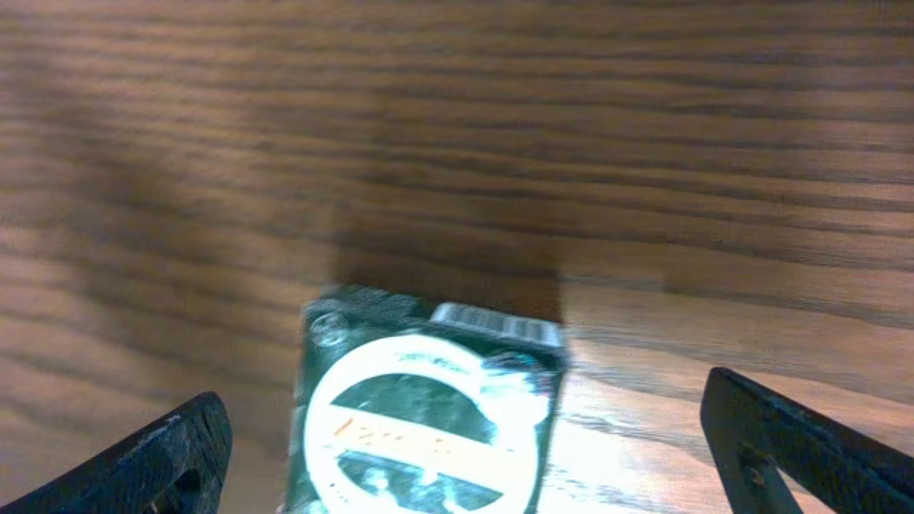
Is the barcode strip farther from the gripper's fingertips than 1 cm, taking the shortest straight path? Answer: yes
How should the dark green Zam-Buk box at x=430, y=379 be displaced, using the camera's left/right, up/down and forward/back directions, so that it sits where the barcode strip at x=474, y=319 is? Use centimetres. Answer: 1.0 cm to the right, 1.2 cm up, 1.1 cm forward
